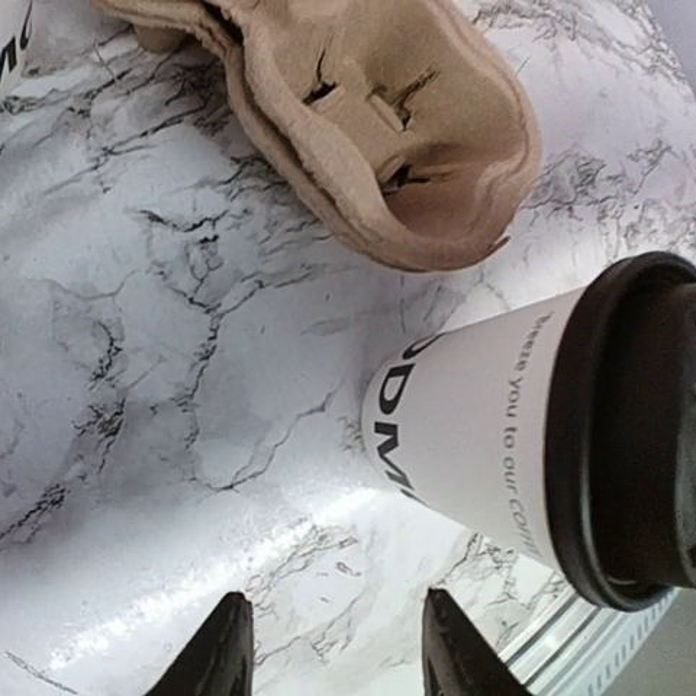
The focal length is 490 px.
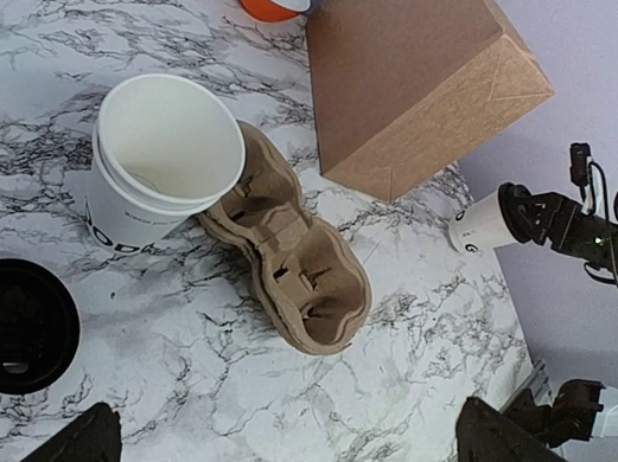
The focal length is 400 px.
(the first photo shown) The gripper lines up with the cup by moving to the right.
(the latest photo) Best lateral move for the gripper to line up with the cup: left.
